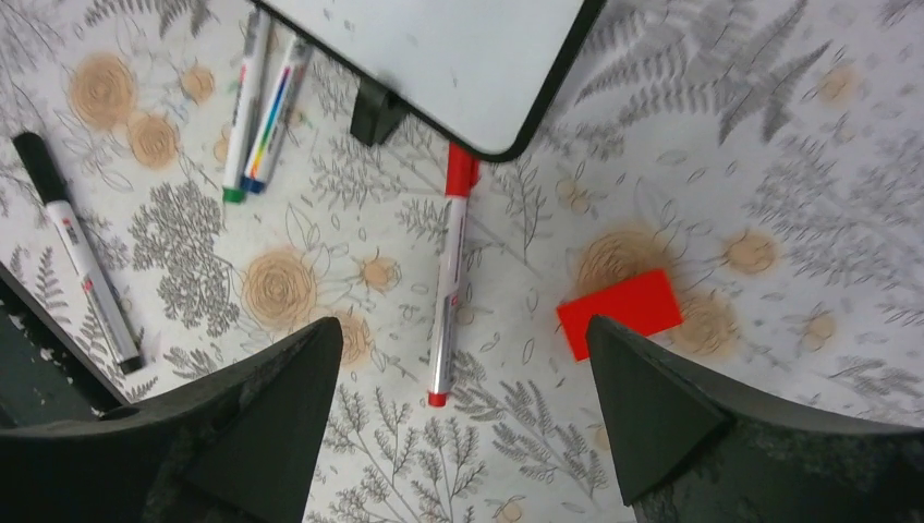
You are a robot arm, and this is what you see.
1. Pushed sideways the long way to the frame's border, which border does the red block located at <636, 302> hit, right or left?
left
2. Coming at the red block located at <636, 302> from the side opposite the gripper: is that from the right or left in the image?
right
